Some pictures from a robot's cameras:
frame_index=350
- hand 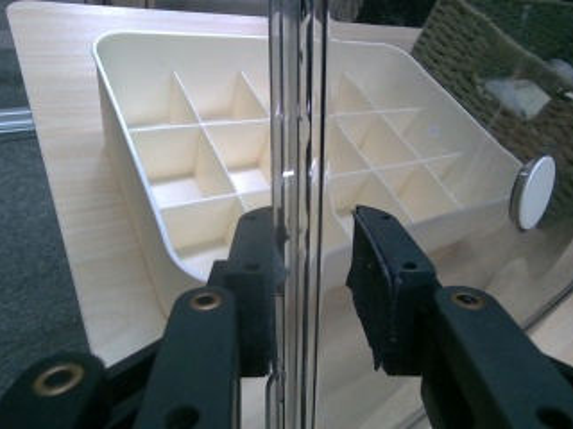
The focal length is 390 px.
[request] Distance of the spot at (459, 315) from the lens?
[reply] 68mm
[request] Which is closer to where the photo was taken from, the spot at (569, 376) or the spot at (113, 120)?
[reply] The spot at (569, 376)
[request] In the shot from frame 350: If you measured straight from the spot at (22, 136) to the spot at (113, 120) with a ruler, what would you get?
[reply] 1020mm
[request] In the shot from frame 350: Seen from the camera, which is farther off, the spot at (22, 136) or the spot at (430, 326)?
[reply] The spot at (22, 136)
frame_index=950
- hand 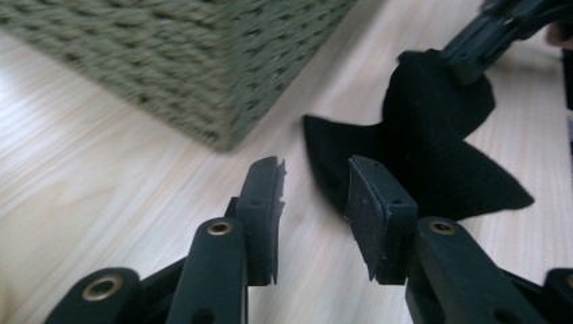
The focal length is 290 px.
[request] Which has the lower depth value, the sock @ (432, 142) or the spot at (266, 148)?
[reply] The sock @ (432, 142)
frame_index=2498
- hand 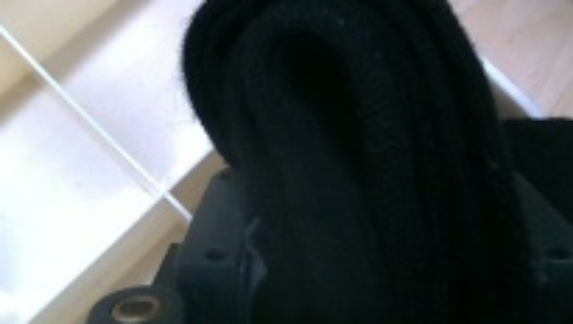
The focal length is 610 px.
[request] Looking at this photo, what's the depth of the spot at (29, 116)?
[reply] 178mm
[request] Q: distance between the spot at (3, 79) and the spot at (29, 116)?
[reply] 12mm
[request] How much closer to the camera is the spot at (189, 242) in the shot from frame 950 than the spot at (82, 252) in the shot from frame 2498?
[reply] 37mm
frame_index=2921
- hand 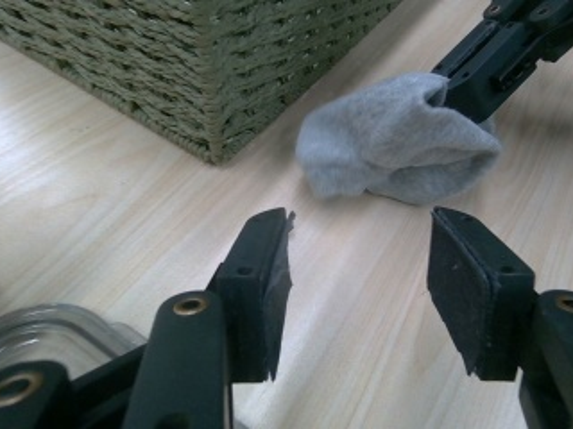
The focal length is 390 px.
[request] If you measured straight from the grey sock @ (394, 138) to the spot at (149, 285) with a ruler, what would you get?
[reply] 119mm
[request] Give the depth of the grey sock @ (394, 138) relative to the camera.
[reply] 154mm
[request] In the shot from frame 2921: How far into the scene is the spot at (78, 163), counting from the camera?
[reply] 202mm
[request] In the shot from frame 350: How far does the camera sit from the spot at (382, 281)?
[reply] 81mm
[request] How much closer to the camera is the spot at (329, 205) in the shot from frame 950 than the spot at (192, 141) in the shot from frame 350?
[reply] 114mm
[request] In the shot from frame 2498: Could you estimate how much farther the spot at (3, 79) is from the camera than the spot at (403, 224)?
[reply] 104mm
